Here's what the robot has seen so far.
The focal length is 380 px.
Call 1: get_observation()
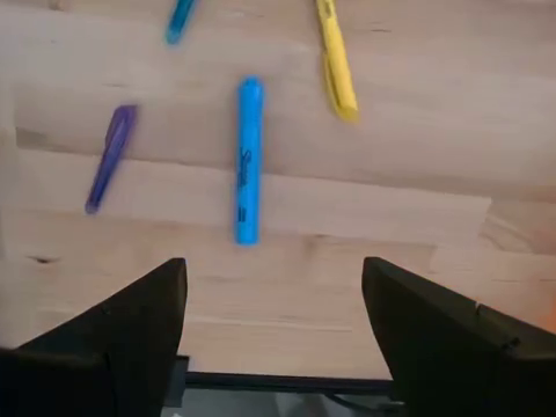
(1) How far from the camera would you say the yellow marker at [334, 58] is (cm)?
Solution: 25.5
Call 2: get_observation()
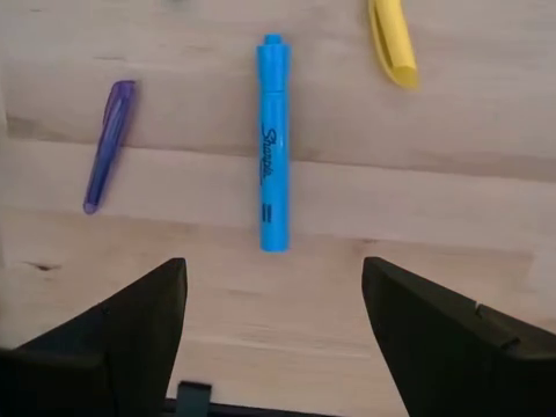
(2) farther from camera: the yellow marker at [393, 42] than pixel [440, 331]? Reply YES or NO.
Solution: YES
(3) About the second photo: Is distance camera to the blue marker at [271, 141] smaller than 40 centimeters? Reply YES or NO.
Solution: YES
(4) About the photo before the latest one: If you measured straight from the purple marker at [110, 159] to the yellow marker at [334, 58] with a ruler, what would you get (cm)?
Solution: 16.9
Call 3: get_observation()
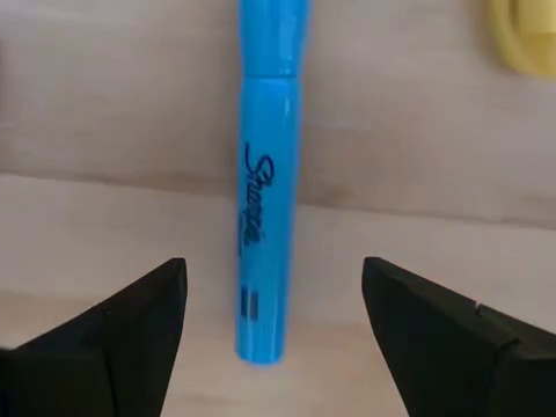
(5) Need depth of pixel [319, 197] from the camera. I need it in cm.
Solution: 12.3
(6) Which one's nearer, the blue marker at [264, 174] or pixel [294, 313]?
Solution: blue marker at [264, 174]
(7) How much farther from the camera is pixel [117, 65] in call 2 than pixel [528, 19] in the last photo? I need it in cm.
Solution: 10.7
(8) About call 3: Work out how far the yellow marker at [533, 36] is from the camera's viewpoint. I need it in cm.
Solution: 10.2
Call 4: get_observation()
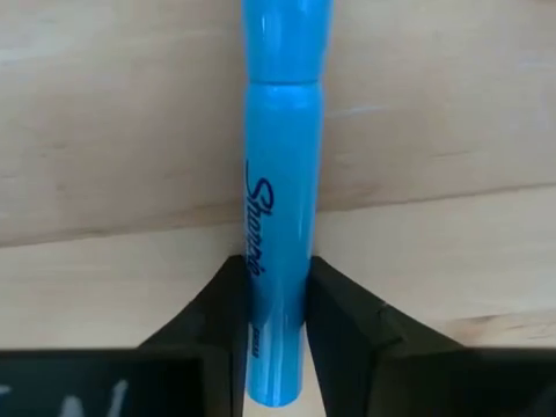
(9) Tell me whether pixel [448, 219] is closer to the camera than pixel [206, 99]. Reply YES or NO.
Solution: NO
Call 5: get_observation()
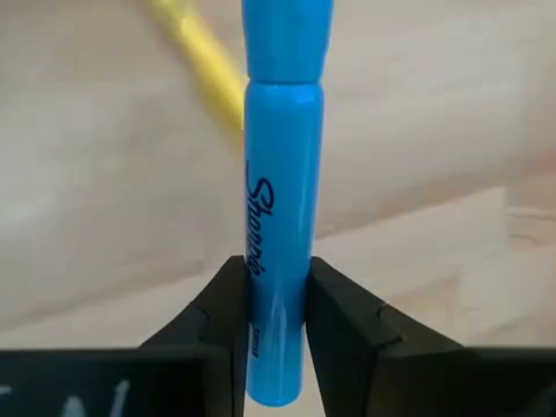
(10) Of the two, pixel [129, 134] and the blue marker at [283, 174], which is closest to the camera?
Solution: blue marker at [283, 174]
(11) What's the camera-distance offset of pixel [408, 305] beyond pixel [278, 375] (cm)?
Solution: 13.0
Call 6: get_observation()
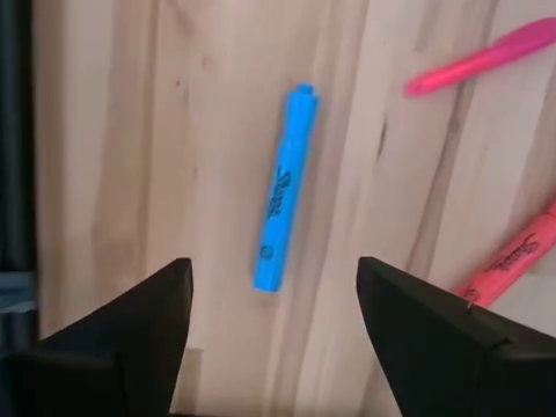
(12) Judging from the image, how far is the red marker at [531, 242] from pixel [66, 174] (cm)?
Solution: 28.4
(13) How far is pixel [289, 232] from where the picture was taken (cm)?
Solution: 22.1
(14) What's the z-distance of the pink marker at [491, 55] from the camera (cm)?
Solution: 21.8
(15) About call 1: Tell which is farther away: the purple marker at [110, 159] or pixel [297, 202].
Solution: pixel [297, 202]
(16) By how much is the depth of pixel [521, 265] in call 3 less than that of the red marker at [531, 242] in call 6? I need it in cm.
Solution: 10.1
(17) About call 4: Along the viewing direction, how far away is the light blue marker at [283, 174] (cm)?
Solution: 7.6
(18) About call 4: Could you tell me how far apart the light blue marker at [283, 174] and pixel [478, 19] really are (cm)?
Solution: 5.3
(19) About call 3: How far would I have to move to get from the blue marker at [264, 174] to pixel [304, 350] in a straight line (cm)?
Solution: 8.5
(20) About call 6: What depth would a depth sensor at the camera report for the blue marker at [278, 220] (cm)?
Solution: 21.7
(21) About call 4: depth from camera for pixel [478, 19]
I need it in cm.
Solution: 8.3
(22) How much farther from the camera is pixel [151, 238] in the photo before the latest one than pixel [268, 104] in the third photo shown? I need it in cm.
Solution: 7.6
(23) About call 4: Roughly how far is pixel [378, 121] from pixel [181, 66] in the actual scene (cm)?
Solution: 4.6
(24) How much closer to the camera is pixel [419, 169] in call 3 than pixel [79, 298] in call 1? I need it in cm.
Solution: 17.6
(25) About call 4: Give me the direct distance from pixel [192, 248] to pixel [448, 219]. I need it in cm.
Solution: 7.0
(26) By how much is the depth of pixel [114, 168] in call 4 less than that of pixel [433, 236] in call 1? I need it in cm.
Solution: 24.0
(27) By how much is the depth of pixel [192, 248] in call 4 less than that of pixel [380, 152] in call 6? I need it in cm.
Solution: 12.8
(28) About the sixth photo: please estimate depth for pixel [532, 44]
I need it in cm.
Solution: 21.9
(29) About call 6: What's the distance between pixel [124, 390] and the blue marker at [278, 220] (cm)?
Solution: 16.2
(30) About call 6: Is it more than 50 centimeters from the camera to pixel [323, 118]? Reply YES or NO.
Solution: NO
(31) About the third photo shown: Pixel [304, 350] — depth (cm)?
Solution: 15.2
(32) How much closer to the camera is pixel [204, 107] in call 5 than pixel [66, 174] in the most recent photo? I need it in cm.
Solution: 4.2
